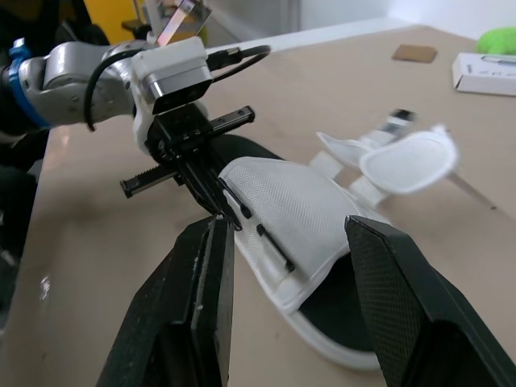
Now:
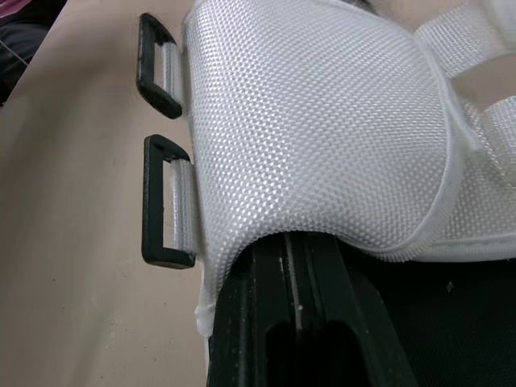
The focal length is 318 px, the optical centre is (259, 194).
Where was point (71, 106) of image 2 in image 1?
[89, 268]
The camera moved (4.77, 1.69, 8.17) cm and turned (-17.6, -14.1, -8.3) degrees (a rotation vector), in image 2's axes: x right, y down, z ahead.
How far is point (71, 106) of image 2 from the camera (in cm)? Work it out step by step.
Match in image 1: (89, 268)
Lens distortion: small
With the camera's turn undone = (89, 268) rotated by (17.6, 14.1, 8.3) degrees = (180, 149)
Disparity in x = 180 - 71 = 109 px
Pixels from centre = 180 - 259 = -79 px
Depth = (focal length * move right - pixels from centre * move ahead) / disparity = (318 * 4.77 - (-79) * 8.17) / 109 = (1516.86 - (-645.43)) / 109 = 2162.29 / 109 = 19.8 cm
